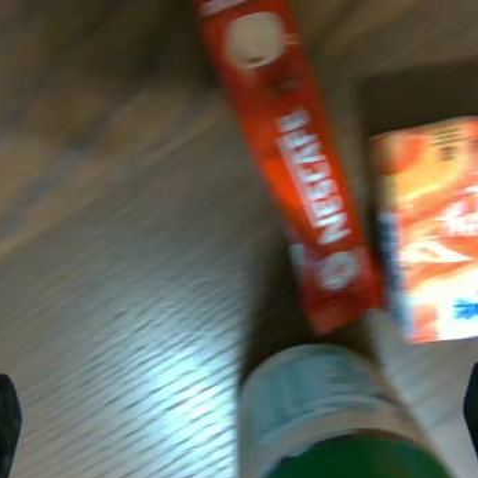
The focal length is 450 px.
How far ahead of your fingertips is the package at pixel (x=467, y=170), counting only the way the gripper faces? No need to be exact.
That'd be 7 centimetres.
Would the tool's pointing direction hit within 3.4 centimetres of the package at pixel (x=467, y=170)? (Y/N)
N
